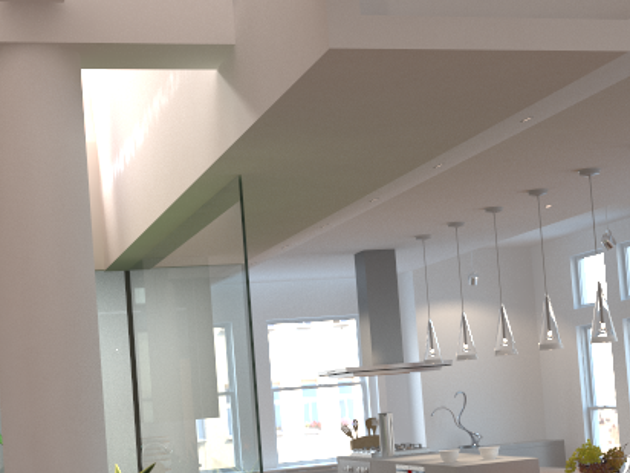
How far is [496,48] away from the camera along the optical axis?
145 inches

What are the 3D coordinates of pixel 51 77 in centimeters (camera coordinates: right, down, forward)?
(-85, -51, 453)

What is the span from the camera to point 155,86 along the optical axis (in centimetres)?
641

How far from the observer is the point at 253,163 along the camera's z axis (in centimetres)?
521

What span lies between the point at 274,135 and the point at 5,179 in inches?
35.2

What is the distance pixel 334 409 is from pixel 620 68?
9632 millimetres

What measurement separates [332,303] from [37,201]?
943 centimetres

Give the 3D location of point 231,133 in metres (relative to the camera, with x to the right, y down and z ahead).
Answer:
(-0.29, -0.35, 4.81)

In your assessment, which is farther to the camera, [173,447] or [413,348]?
[413,348]

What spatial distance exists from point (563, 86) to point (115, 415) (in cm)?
523

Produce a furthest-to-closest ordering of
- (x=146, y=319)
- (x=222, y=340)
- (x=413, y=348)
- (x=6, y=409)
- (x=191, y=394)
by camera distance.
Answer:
(x=413, y=348), (x=146, y=319), (x=191, y=394), (x=222, y=340), (x=6, y=409)

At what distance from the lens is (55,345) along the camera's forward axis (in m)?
4.41

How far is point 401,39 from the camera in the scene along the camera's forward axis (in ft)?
11.9

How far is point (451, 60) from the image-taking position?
3780mm

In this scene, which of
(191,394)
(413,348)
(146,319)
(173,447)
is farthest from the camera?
(413,348)

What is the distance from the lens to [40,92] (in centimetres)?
451

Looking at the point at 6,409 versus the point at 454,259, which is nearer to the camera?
the point at 6,409

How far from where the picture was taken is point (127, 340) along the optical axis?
8824 mm

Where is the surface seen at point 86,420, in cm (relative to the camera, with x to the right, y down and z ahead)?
(-74, 59, 444)

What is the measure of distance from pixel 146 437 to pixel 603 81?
4.46 metres

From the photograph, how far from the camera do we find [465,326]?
9622mm

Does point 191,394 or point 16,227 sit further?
point 191,394

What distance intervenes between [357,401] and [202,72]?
8912 millimetres
